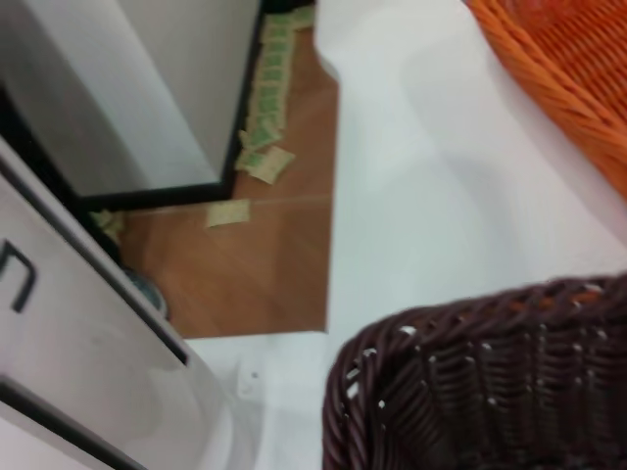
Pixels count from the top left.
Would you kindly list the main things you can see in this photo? Two baskets, white surfaces, brown floor, pale paper-like pieces
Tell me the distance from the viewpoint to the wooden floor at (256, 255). 128 centimeters
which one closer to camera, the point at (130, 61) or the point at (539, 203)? the point at (539, 203)
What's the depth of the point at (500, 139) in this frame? 38 centimeters
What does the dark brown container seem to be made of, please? It seems to be made of woven wicker or a wicker-like material.
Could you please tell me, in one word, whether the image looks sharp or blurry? Blurry
